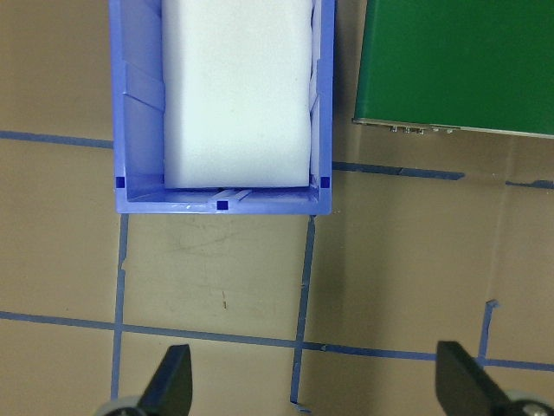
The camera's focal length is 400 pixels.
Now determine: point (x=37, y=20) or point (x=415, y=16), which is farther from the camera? Point (x=37, y=20).
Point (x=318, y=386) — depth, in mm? ~537 millimetres.
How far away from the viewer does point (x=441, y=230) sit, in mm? ~505 millimetres.
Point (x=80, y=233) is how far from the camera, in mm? ~521 millimetres.
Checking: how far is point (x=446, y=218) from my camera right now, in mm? ~503 millimetres.
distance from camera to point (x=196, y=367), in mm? ~540 millimetres.
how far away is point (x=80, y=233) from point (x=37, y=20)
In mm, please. ~268 millimetres.
